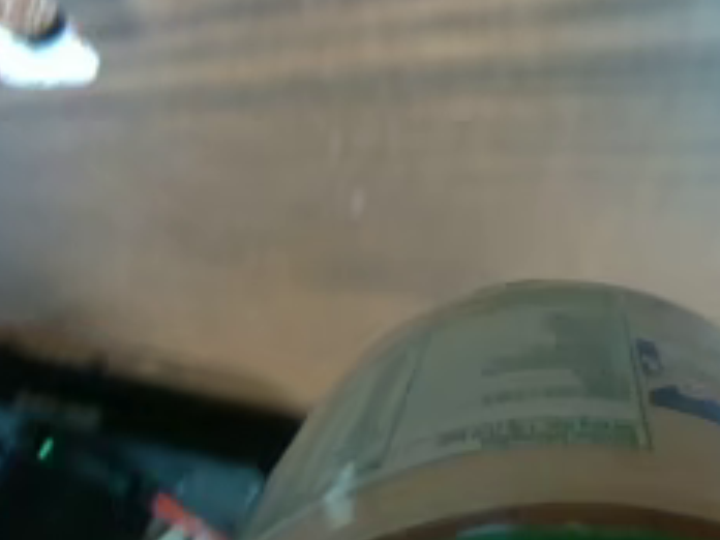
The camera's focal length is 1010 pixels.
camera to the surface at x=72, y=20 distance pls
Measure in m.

0.264 m

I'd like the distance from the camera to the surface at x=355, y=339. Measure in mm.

325 mm

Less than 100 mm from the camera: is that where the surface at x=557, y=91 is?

no

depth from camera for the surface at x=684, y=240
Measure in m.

0.215 m

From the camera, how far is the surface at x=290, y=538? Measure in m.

0.078 m

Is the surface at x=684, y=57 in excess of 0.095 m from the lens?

yes

